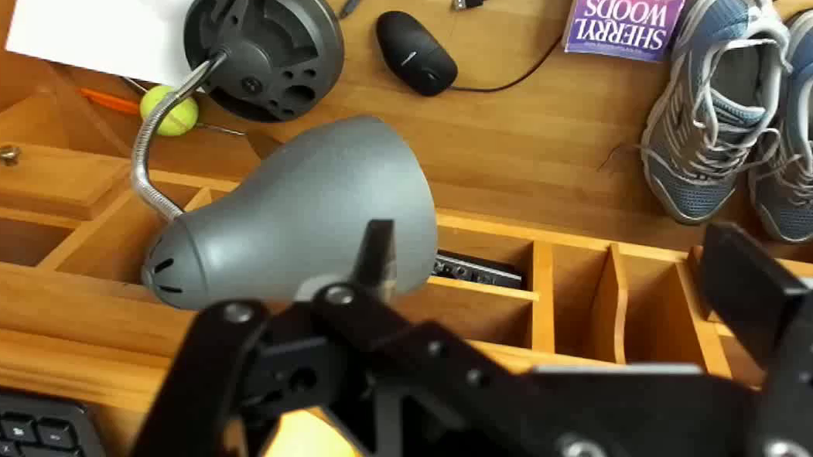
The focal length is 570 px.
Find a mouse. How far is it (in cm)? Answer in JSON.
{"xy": [416, 52], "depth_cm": 61.7}
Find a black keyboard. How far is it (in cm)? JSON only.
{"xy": [12, 426], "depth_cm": 34.0}
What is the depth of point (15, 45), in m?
0.691
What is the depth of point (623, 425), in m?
0.084
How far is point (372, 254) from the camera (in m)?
0.133
